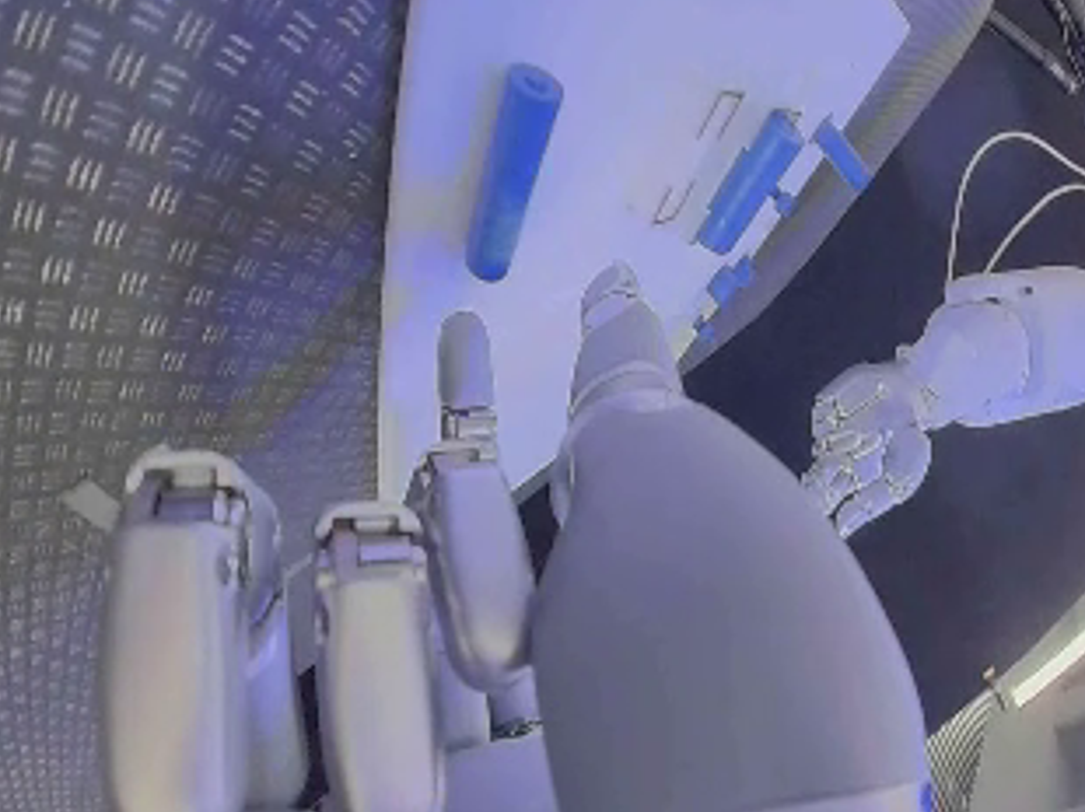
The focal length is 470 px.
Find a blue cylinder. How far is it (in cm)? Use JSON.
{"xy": [530, 103], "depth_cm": 9.5}
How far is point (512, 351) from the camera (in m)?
0.21
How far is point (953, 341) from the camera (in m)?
0.34
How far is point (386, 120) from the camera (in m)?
0.09
